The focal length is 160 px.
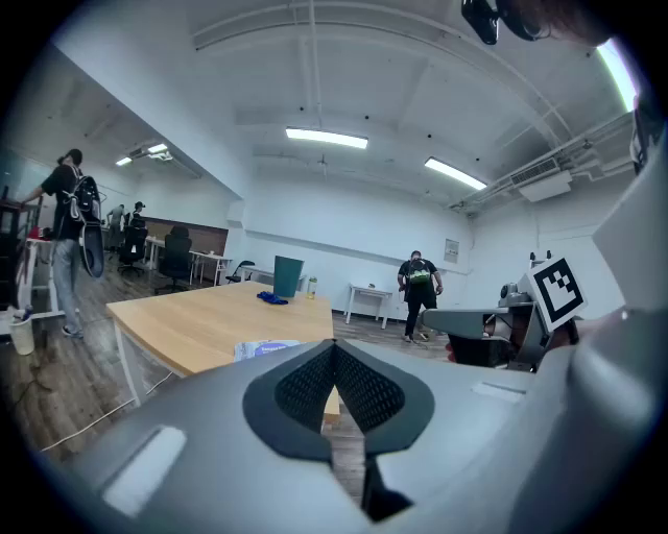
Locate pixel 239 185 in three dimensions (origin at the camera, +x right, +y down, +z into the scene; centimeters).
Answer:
(-193.7, -160.4, 281.4)

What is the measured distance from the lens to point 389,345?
6.939 feet

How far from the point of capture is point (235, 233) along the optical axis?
3.253m

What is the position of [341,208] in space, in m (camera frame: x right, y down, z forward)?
(0.208, -1.192, 3.366)

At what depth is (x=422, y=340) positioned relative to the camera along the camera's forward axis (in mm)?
2448

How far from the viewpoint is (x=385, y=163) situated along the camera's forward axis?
2862 mm

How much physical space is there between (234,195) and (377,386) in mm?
3839

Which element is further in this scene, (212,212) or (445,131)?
(212,212)

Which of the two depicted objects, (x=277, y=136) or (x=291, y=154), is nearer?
(x=277, y=136)

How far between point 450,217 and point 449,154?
1833 millimetres

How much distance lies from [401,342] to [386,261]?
1756mm

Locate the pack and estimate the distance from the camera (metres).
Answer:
(262, 348), 0.370 metres

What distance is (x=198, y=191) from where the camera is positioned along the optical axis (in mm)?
3234

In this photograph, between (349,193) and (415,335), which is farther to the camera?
(349,193)

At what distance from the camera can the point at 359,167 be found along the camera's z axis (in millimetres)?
3060

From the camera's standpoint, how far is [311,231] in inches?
131.53

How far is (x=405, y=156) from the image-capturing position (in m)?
2.529

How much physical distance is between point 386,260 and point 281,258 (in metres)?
2.822
